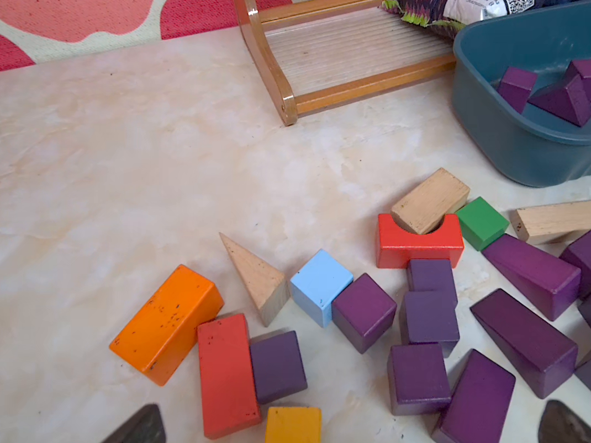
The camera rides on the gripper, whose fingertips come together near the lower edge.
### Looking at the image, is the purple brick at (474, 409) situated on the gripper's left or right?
Right.

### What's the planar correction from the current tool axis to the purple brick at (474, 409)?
7.0 cm right; 9.6 cm down.

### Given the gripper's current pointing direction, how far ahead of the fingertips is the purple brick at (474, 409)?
7.2 cm.

